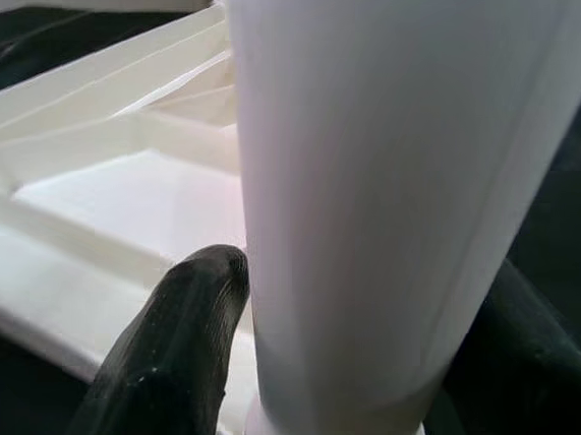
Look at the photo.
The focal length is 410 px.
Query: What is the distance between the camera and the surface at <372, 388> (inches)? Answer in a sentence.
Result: Relative to the camera, the surface at <372, 388> sits at a depth of 2.4 in.
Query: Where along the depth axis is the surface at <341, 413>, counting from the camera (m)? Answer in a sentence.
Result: The surface at <341, 413> is at a depth of 0.065 m.
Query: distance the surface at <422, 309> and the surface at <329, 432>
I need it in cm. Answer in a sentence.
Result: The distance from the surface at <422, 309> to the surface at <329, 432> is 3.0 cm.
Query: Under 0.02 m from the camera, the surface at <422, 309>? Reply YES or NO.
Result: NO.
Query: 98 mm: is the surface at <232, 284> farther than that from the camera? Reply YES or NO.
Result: NO.
